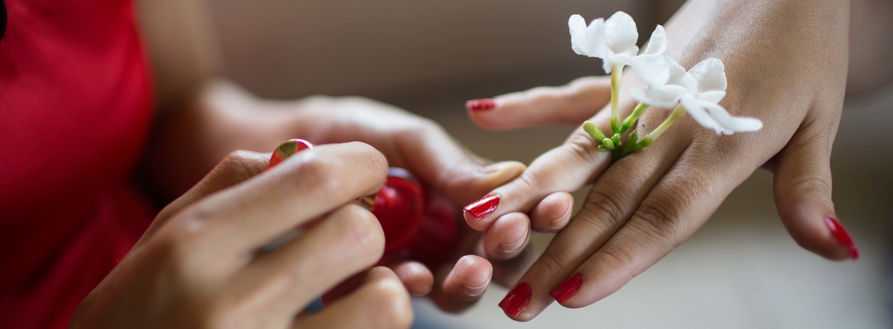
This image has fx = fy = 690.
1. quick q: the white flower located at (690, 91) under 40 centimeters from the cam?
yep
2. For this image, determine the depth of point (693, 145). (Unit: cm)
26.7 centimeters
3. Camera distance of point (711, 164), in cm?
26.1 centimeters
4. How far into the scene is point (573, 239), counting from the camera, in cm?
25.9 centimeters
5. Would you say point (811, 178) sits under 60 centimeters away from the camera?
yep
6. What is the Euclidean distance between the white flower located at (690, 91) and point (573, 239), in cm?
7.0 centimeters
